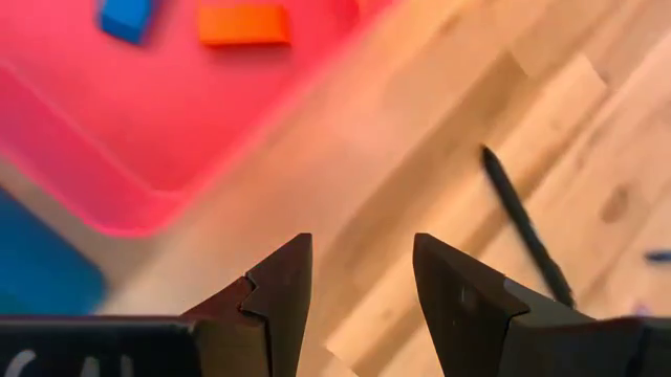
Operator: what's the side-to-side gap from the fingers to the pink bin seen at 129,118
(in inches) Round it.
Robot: Looks like 5 inches to the left.
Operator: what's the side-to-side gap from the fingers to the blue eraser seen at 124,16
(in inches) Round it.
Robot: Looks like 5 inches to the left.
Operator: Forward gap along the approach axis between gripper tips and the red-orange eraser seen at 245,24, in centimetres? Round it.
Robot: About 11 centimetres.
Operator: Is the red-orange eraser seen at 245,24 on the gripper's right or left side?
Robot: Left, no doubt.
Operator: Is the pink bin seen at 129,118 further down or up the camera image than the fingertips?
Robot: In the camera image, the pink bin seen at 129,118 appears further up.
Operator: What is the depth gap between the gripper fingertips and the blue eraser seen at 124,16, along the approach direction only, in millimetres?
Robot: 89 millimetres forward.
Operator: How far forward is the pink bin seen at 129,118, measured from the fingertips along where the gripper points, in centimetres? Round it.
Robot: Looks like 8 centimetres.
